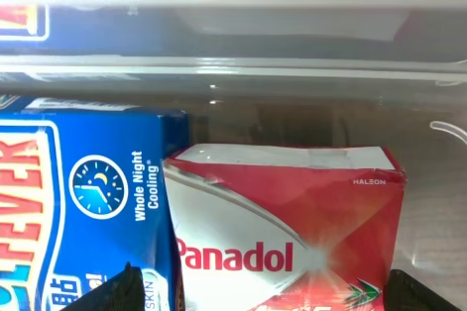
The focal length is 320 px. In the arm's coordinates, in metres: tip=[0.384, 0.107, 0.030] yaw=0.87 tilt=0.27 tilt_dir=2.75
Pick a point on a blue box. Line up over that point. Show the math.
Blue box: pixel (60, 213)
Where the gripper would land: (263, 293)
Gap right in the image ~ -0.067 m
Gap up in the image ~ 0.021 m
Image right, in the arm's axes = (cos(yaw), sin(yaw)) = (cos(0.87), sin(0.87)) = (0.645, 0.764)
Image up, in the arm's axes = (-sin(yaw), cos(yaw)) = (-0.764, 0.645)
Move = gap right * image right + gap up * image up = -0.067 * (0.645, 0.764) + 0.021 * (-0.764, 0.645) = (-0.059, -0.038) m
Target = tip + move = (0.384, 0.107) + (-0.059, -0.038) = (0.325, 0.069) m
Distance to move = sqrt((-0.059)**2 + (-0.038)**2) = 0.070 m
Already lined up (within 0.02 m)? 0.070 >= 0.02, so no
